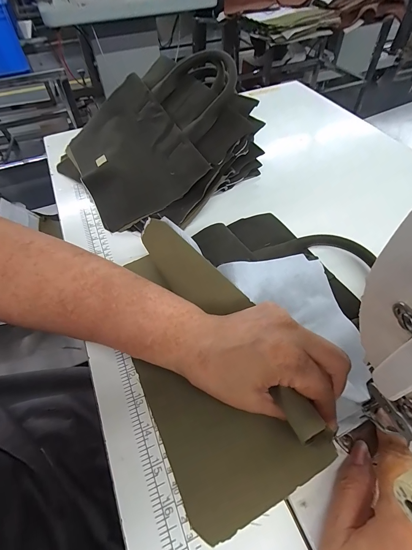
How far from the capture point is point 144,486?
20.7 cm

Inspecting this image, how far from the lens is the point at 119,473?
211mm

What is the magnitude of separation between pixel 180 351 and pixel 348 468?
0.14m

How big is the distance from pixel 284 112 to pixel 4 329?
0.68 m

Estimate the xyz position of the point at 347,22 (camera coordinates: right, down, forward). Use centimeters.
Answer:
(70.5, -126.1, 146.5)

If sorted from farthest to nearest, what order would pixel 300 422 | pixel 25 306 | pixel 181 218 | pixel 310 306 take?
pixel 181 218
pixel 310 306
pixel 25 306
pixel 300 422

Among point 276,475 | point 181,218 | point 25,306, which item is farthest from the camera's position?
point 181,218

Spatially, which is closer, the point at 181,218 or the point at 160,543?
the point at 160,543

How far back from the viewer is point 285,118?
0.52 meters

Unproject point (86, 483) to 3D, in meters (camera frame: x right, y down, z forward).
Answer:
(-0.148, 0.257, 0.363)

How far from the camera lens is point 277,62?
2314 mm

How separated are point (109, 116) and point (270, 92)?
0.34m

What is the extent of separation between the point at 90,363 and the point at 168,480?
117mm

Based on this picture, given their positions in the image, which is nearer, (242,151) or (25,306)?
(25,306)

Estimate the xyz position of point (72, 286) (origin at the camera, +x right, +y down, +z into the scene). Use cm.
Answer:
(-10.7, 0.9, 23.4)

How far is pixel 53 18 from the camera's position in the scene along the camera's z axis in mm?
1288

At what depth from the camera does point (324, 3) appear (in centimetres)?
155.7

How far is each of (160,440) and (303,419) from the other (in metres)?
0.11

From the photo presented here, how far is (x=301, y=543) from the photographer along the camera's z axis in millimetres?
187

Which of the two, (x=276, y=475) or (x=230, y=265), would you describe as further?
(x=230, y=265)

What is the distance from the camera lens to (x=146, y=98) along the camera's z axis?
44.6 cm

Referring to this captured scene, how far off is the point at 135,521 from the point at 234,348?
0.427 feet

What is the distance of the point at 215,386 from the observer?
212 millimetres
